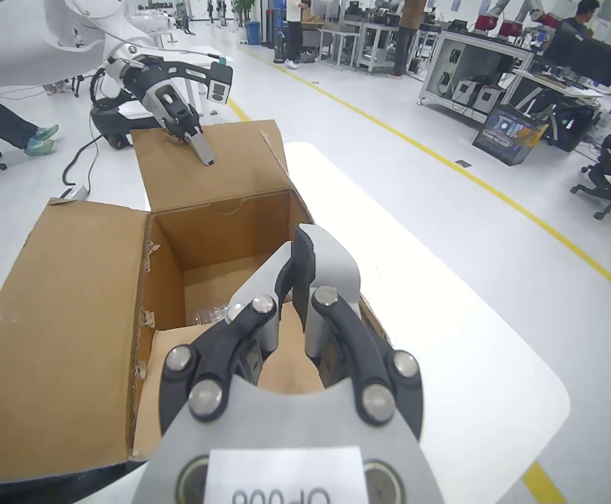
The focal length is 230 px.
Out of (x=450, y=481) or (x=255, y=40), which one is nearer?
(x=450, y=481)

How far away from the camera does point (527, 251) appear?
1.376m

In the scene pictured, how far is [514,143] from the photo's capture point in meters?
2.025

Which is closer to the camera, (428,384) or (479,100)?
(428,384)

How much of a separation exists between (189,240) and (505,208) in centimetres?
224.9

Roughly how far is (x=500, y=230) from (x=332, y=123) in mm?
1923

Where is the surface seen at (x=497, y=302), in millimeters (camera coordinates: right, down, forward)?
(1089, 289, 1141)

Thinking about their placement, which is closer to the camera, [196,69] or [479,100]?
[196,69]

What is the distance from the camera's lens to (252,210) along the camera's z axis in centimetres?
40.3

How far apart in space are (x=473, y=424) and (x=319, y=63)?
602.1 centimetres

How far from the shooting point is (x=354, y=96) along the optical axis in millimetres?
3217

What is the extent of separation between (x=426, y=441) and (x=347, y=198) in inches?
21.04

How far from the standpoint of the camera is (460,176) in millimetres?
1910

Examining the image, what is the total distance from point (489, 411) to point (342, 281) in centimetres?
43.0

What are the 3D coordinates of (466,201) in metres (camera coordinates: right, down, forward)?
(1.343, -0.364, 1.691)

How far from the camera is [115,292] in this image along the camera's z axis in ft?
0.788

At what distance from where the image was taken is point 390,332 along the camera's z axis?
399 mm

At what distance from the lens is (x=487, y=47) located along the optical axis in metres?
2.240

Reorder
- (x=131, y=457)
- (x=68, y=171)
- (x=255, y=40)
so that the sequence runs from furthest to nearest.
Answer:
(x=255, y=40), (x=68, y=171), (x=131, y=457)

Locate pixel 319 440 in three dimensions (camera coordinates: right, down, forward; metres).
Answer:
(0.006, 0.044, 0.050)

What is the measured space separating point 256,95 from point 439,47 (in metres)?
2.477

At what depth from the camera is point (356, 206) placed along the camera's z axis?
2.037ft

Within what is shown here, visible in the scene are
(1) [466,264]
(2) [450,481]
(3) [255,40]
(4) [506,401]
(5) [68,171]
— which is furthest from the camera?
(3) [255,40]
